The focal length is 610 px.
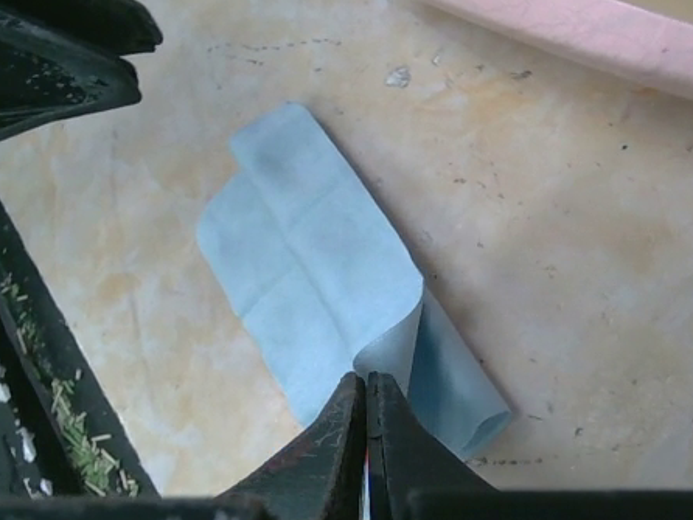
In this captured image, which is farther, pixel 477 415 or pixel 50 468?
pixel 50 468

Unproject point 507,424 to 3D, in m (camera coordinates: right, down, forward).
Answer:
(0.043, 0.044, 0.159)

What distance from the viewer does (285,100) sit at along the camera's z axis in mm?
238

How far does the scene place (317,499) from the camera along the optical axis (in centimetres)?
7.4

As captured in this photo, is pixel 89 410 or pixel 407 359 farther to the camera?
pixel 89 410

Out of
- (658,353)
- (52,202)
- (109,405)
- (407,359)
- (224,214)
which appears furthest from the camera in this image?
(52,202)

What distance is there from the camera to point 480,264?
0.583ft

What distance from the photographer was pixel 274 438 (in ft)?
0.646

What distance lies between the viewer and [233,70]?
25.7 centimetres

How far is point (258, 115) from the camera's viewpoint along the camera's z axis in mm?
242

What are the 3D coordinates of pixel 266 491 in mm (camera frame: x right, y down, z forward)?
(-10, 30, 77)

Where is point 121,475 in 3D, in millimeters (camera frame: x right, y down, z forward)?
(-91, 88, 247)

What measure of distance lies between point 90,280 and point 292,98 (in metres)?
0.117

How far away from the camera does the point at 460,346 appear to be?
0.165 metres

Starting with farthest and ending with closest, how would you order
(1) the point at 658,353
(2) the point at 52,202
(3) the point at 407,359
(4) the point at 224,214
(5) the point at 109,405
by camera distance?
(2) the point at 52,202, (5) the point at 109,405, (4) the point at 224,214, (3) the point at 407,359, (1) the point at 658,353

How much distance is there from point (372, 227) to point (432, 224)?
0.019 meters

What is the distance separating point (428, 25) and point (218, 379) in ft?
0.469

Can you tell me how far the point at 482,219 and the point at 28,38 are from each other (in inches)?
5.02

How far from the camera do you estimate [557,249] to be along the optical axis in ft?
0.550

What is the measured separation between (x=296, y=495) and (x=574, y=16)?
11.2cm

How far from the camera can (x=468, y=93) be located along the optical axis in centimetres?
19.7

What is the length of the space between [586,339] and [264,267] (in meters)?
0.112

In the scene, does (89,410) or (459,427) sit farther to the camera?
(89,410)
